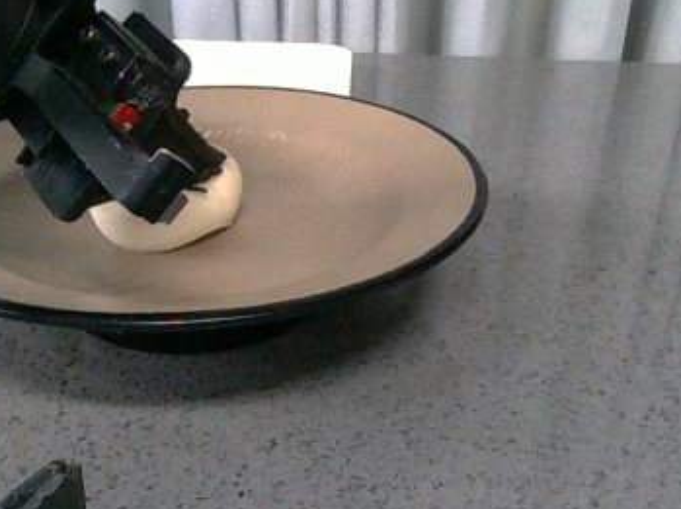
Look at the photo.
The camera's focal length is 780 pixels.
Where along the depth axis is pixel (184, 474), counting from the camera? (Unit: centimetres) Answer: 22.0 centimetres.
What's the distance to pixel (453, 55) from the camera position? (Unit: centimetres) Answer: 71.9 centimetres.
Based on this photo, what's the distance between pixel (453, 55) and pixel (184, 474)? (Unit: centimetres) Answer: 57.4 centimetres.
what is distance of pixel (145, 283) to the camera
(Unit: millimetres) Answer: 290 millimetres.
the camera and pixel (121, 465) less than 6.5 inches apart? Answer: No.
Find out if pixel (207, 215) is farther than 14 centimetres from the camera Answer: Yes.
